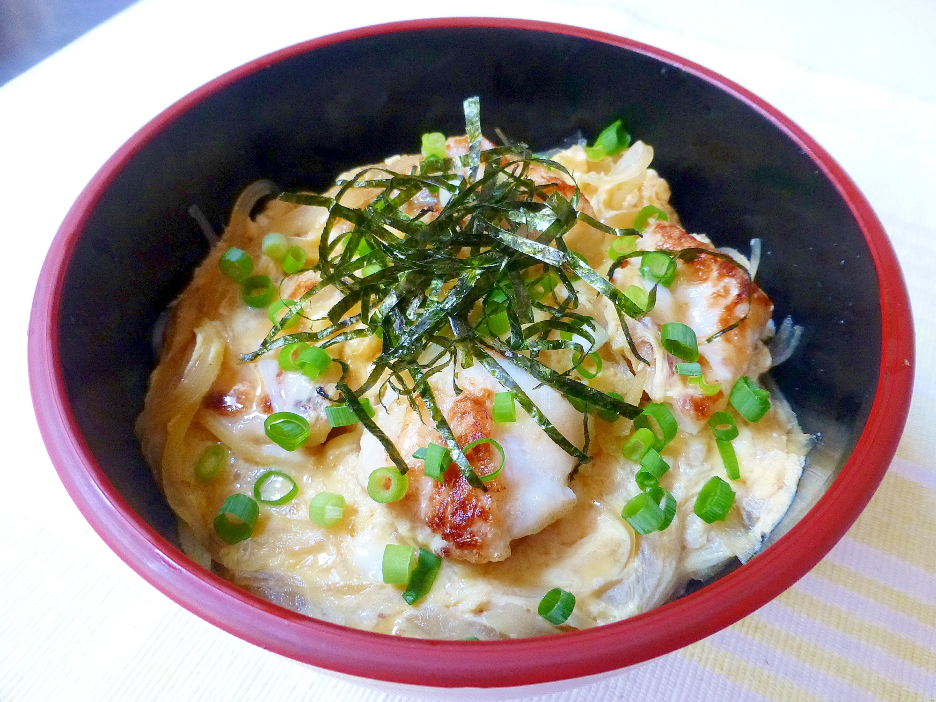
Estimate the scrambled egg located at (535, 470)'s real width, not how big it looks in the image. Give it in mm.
I'd say 120 millimeters.
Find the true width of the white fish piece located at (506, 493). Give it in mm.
Somewhere near 38 millimeters.
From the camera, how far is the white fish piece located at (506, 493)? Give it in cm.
13.8 centimeters from the camera.
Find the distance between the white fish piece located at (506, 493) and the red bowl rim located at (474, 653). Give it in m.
Just about 0.030 meters.
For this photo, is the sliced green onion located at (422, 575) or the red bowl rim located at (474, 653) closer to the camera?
Should be the red bowl rim.
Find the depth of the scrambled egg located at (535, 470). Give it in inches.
The scrambled egg located at (535, 470) sits about 5.6 inches away.
